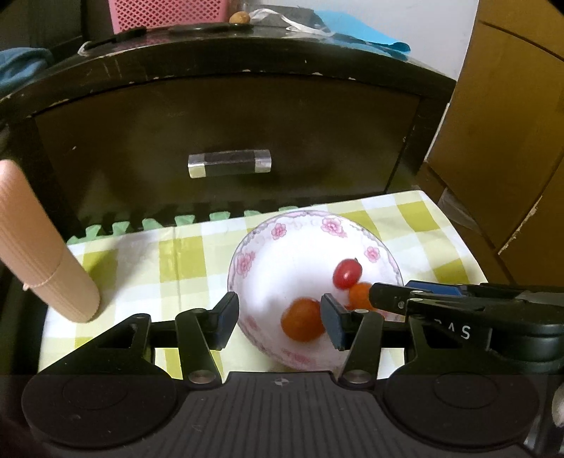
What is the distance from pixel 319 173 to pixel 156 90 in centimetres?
21.9

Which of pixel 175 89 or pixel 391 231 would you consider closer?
pixel 175 89

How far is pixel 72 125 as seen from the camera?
19.6 centimetres

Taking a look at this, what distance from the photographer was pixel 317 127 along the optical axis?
0.908 feet

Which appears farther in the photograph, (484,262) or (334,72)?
(484,262)

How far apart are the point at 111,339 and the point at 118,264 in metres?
0.250

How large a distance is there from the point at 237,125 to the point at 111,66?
0.489 ft

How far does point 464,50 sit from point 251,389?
3.302ft

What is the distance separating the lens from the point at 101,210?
0.293m

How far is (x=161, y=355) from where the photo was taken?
225mm

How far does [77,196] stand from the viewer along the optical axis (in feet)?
0.867

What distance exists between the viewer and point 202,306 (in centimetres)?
26.5

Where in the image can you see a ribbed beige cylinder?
[38,254]

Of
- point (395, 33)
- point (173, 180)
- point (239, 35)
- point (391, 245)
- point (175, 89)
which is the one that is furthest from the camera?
point (395, 33)

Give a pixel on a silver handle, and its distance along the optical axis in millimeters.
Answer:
[229, 163], 272 millimeters

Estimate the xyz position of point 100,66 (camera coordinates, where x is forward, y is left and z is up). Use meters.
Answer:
(0.162, 0.169, 0.161)

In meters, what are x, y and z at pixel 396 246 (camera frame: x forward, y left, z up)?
(0.332, -0.156, -0.011)

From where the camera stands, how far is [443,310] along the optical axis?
113 millimetres

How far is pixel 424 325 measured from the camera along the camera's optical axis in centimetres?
8.5
